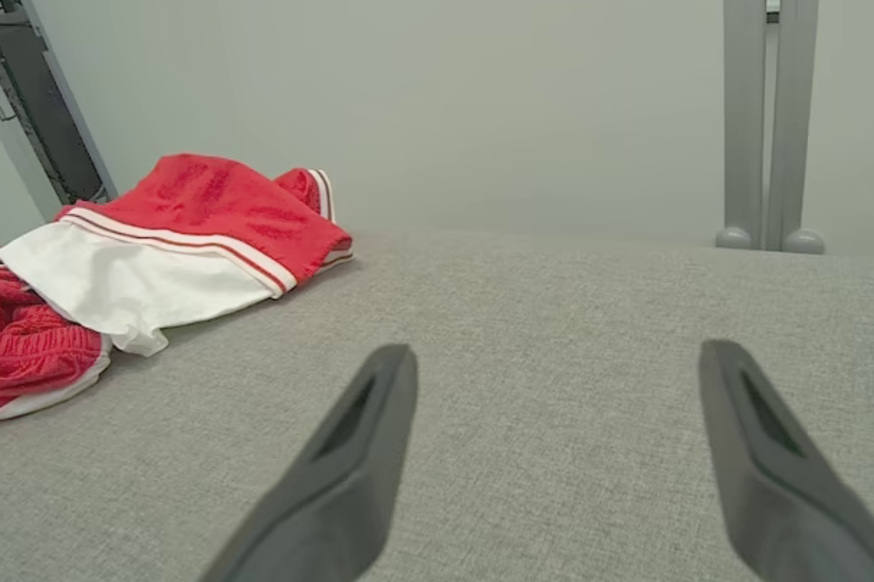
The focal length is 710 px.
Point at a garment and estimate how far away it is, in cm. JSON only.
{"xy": [216, 239], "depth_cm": 44.5}
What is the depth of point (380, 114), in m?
0.839
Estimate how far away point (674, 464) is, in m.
0.275
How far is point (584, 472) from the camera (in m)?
0.279
